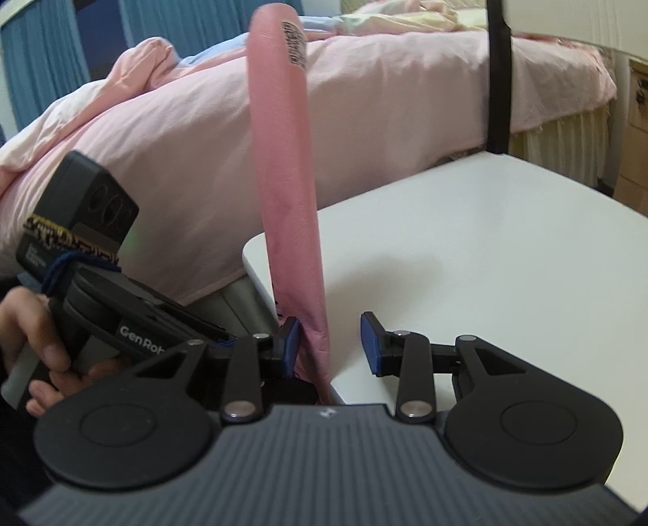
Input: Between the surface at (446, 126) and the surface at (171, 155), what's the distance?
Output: 32.2 centimeters
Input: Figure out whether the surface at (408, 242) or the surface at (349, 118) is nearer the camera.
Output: the surface at (408, 242)
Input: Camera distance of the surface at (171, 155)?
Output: 23.8 centimeters
